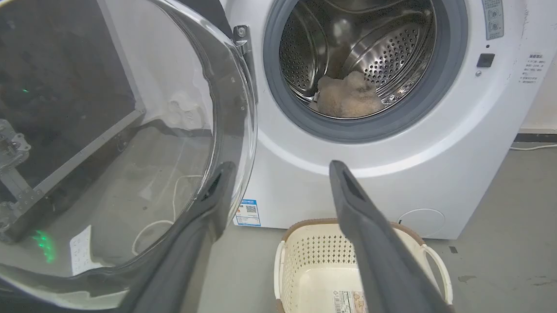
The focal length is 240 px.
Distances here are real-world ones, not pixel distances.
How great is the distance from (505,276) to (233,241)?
702 millimetres

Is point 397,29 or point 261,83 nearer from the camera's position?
point 261,83

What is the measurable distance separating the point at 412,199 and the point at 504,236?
355mm

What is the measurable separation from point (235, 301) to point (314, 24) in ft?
2.579

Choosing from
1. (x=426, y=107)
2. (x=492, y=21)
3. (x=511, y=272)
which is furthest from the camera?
(x=511, y=272)

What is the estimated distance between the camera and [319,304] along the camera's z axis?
529 mm

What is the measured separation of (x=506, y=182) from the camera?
78.3 cm

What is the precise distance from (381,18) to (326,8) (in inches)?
6.29

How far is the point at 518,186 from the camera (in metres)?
0.763

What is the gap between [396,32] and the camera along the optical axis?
662 millimetres

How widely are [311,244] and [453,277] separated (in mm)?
359

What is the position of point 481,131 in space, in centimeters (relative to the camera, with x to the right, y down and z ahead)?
(37.7, -4.5, 41.8)

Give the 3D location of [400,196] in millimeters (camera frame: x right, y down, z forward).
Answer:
(282, 92, 538)

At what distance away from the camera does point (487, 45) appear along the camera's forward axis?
0.354 metres

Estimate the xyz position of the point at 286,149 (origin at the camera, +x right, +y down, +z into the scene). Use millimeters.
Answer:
(18, -15, 534)

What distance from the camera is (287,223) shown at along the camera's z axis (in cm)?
65.8

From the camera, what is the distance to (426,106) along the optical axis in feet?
1.407

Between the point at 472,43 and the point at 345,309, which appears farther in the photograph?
the point at 345,309

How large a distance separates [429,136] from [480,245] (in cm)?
40.7

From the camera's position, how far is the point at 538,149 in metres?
0.903

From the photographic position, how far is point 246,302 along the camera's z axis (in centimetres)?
55.6

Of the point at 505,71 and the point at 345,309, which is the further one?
the point at 345,309

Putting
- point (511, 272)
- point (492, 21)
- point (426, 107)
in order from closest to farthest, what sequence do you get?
point (492, 21), point (426, 107), point (511, 272)
